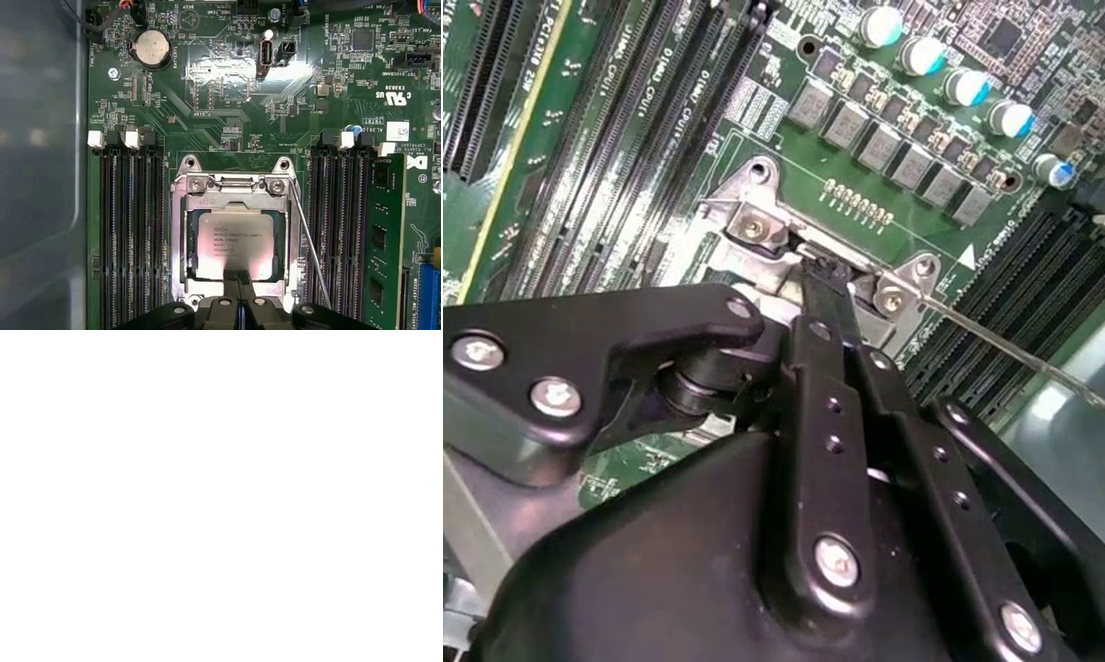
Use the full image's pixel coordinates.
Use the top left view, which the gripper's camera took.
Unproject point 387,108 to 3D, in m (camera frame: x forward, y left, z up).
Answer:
(0.159, -0.098, 0.035)

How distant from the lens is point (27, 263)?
121 millimetres

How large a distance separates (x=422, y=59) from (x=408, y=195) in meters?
0.078

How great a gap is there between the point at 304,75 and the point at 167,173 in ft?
0.325

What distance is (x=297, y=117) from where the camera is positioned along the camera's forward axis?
16.0 centimetres

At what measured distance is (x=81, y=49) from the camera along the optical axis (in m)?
0.158

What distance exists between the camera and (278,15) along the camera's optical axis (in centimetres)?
15.7

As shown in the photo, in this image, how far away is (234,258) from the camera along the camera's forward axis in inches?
6.10

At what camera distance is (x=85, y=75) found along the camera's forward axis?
0.162 m

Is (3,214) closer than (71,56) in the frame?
Yes

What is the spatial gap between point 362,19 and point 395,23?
19mm

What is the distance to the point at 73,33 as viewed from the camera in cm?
15.1

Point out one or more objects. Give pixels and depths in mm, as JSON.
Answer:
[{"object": "green circuit board", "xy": [207, 88], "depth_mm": 161}]

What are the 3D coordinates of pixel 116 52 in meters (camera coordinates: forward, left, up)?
(0.162, 0.062, 0.070)

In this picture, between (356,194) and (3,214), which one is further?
(356,194)

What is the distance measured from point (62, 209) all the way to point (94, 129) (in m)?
0.050

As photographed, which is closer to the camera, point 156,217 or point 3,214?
point 3,214

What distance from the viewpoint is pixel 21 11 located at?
114 millimetres
